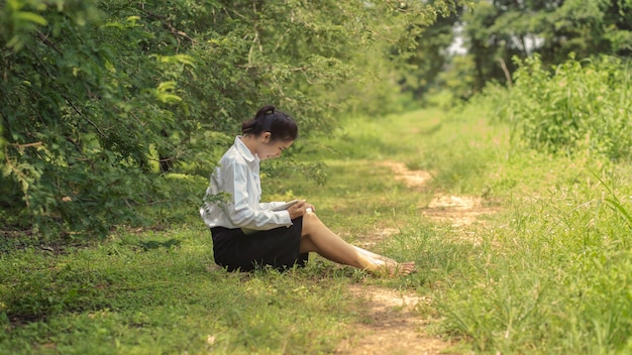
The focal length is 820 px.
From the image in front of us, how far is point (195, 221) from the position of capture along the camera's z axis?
8461 millimetres

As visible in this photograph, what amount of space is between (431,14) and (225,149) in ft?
9.77

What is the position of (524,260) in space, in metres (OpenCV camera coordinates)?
(1.37, 0.55, 5.38)

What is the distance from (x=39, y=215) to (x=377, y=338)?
1.94m

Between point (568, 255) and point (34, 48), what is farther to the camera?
point (568, 255)

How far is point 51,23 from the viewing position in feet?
14.0

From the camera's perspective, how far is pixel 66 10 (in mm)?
4074

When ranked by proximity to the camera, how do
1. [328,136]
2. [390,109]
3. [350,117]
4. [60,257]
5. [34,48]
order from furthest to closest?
1. [390,109]
2. [350,117]
3. [328,136]
4. [60,257]
5. [34,48]

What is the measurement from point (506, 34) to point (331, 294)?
19886 mm

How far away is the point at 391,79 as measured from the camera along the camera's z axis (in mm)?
33469

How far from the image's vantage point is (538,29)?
21844mm

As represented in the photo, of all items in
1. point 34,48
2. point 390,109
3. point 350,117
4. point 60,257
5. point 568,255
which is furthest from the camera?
point 390,109

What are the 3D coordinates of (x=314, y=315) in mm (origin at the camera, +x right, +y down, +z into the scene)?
(-9, 810, 4816)

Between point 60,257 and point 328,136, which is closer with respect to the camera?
point 60,257

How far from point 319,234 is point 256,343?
1.70m

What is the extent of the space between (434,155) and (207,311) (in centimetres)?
1022

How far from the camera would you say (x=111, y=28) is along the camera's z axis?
4.78 m

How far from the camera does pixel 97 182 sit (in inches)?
180

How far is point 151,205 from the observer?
16.1 feet

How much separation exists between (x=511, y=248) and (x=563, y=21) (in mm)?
15512

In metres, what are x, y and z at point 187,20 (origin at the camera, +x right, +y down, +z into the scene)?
(-1.28, -1.56, 8.15)

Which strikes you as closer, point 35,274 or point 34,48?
point 34,48

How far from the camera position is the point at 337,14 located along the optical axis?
9.85 m
